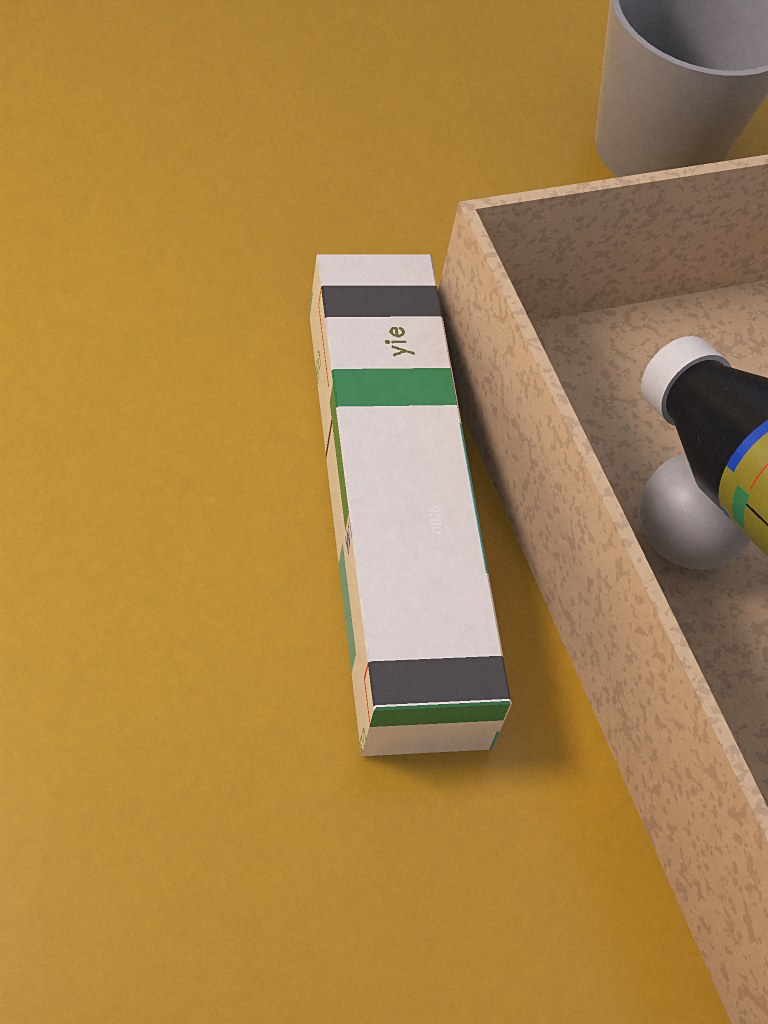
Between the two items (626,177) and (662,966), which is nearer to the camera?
(662,966)

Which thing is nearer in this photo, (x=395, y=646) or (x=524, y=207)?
(x=395, y=646)

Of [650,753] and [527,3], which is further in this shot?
[527,3]

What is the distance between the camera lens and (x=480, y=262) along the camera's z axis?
55.3 centimetres

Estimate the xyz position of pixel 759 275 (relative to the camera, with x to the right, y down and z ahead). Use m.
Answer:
(0.160, -0.100, 0.656)

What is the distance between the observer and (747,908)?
45.5 centimetres

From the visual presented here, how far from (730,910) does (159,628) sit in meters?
0.210

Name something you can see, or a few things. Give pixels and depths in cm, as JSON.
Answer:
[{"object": "box", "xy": [404, 511], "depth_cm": 53.0}]

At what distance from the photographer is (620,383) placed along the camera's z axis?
0.618 metres

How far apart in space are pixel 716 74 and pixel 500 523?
0.669 feet

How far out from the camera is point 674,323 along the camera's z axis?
25.19 inches

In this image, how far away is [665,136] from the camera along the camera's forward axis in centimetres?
65.3

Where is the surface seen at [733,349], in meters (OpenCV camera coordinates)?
(0.144, -0.067, 0.636)

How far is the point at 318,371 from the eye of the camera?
0.597 meters

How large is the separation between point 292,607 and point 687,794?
152 mm

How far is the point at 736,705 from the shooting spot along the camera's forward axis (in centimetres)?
54.2

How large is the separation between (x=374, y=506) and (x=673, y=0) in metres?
0.296

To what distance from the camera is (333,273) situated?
587mm
